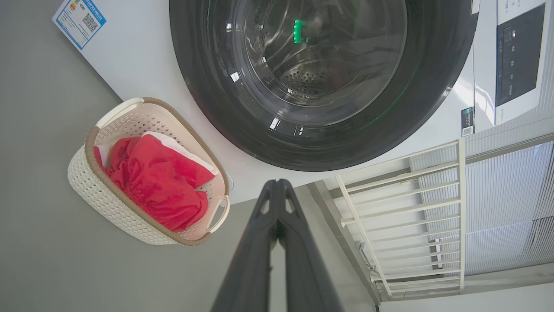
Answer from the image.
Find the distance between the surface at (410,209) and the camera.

approximately 1.763m

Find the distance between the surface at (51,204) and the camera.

approximately 0.336m

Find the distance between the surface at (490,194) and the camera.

approximately 1.647m

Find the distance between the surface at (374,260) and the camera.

approximately 2.126m

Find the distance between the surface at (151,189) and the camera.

approximately 0.401m

